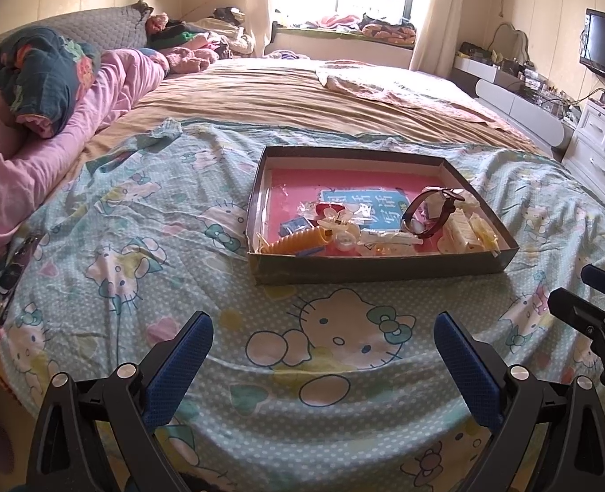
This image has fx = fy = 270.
1. How far back from the lens is the spot at (x=330, y=409) in millimetres? No need to be exact. Reply in plain English.
Relative to the camera, the spot at (x=330, y=409) sits at a depth of 170 mm.
2. depth of the spot at (x=433, y=323)
In millimetres, please. No need to be exact. Reply in plain English.
Judging by eye, the spot at (x=433, y=323) is 221 mm from the camera.
3. What distance is the spot at (x=469, y=118) from the camera at in millimetres? No need to be exact. Reply in plain English.
The spot at (x=469, y=118) lies at roughly 748 mm from the camera.
4. Range to the spot at (x=215, y=88) in millimetres? No need to be exact. Reply in plain English.
The camera is separated from the spot at (x=215, y=88) by 843 mm.
